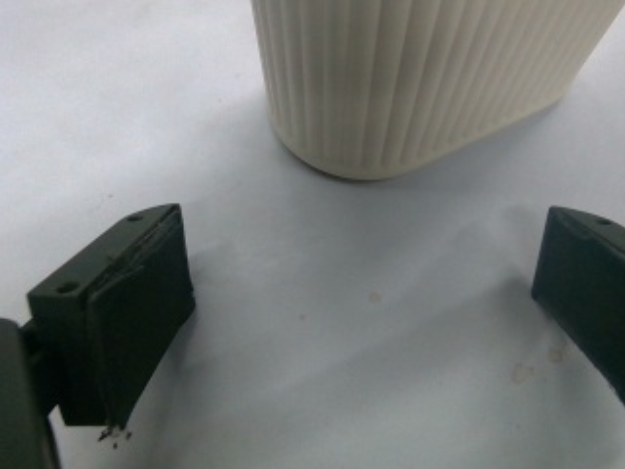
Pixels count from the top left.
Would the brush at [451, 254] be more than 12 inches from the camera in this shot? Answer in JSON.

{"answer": null}

Along the viewing direction, how far away is point [288, 118]? In inches, please. Answer in JSON.

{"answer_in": 4.5}

What's the as-the-crow-flies distance from point [592, 413] to point [389, 221]? In inches, please. Answer in JSON.

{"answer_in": 2.6}

